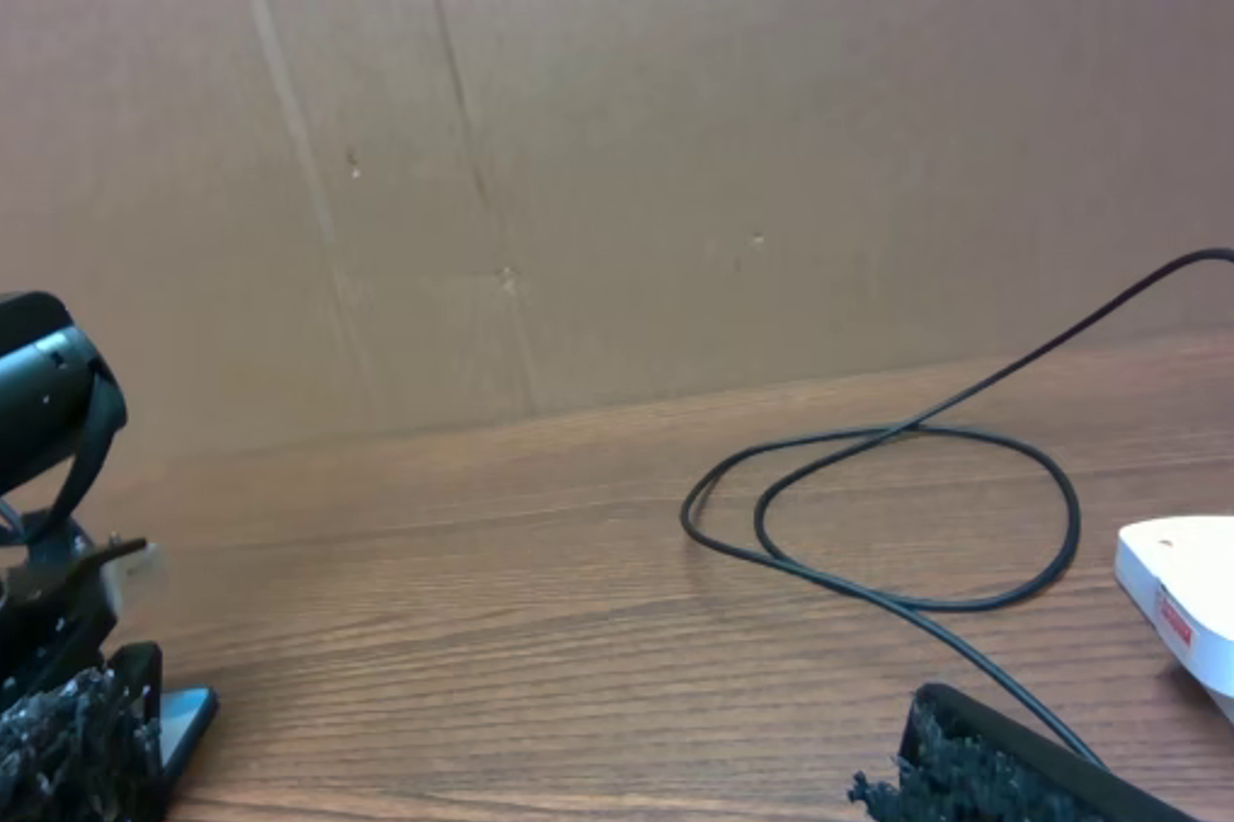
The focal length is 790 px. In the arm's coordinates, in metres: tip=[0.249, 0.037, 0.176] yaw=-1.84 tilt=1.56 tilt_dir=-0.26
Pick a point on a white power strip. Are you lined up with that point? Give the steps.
White power strip: pixel (1213, 568)
Spot straight below the gripper: below the picture
Gap right in the picture ≈ 0.226 m
Gap up in the picture ≈ 0.171 m
Picture right, in the arm's axes = (cos(yaw), sin(yaw)) = (cos(-1.84), sin(-1.84)) = (-0.266, -0.964)
Picture up, in the arm's axes = (-sin(yaw), cos(yaw)) = (0.964, -0.266)
Move = gap right × picture right + gap up × picture up = 0.226 × (-0.266, -0.964) + 0.171 × (0.964, -0.266) = (0.105, -0.263) m
New position = tip + move = (0.249, 0.037) + (0.105, -0.263) = (0.354, -0.226) m
Distance to move = √(0.105² + (-0.263)²) = 0.283 m
Lined up (within 0.02 m)? 0.283 ≥ 0.02, so no
